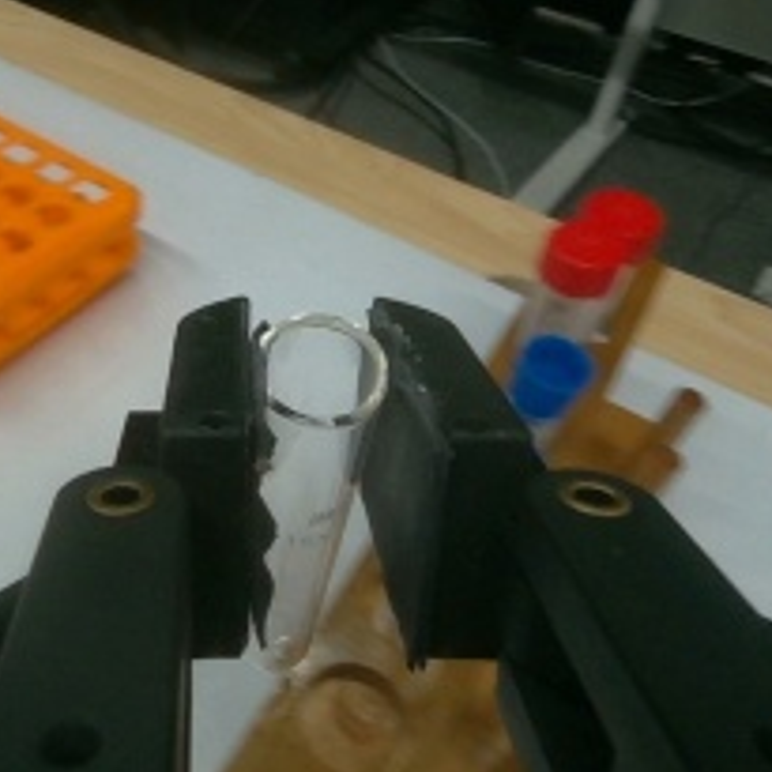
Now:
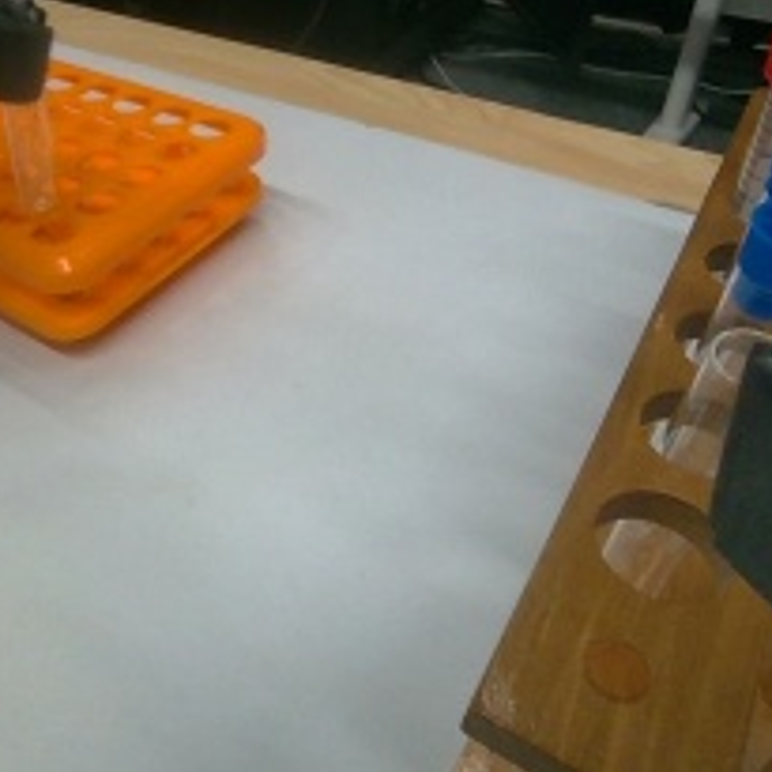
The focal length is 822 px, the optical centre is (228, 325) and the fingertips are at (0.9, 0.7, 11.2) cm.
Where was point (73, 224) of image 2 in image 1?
out of view
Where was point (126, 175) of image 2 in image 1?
[4, 235]
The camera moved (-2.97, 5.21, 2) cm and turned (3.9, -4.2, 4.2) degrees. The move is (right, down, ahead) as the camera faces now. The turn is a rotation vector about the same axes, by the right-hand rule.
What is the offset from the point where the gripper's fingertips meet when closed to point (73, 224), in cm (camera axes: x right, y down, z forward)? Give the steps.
In image 1: out of view, so can't triangulate
Estimated depth ≈ 29.5 cm
Right of the camera = (x - centre x) · depth / focal length = (73 - 228) · 29.5 / 822 = -5.6 cm
Down from the camera = (y - centre y) · depth / focal length = (224 - 325) · 29.5 / 822 = -3.6 cm
From the fingertips = (right, down, depth) - fingertips = (-5.6, -3.6, 29.5) - (0.9, 0.7, 11.2) = (-6.5, -4.3, 18.3) cm
Between the fingers? no
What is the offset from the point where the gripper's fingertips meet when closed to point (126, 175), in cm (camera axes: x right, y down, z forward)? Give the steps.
In image 1: (4, 235)
Lens distortion: small
Without the rotation = (4, 235) rotated by (-3.9, 4.2, -4.2) degrees = (65, 306)
Parallax in y = 306 - 175 = 131 px
Pixels from centre = 306 - 325 = -19 px
Depth = (focal length · move down - pixels from centre · move ahead) / parallax = (822 · 5.21 - (-19) · 2) / 131 = (4282.62 - (-38)) / 131 = 4320.62 / 131 = 33.0 cm
Right of the camera = (x - centre x) · depth / focal length = (126 - 228) · 33.0 / 822 = -4.1 cm
Down from the camera = (y - centre y) · depth / focal length = (175 - 325) · 33.0 / 822 = -6.0 cm
From the fingertips = (right, down, depth) - fingertips = (-4.1, -6.0, 33.0) - (0.9, 0.7, 11.2) = (-5.0, -6.7, 21.8) cm
Between the fingers? no
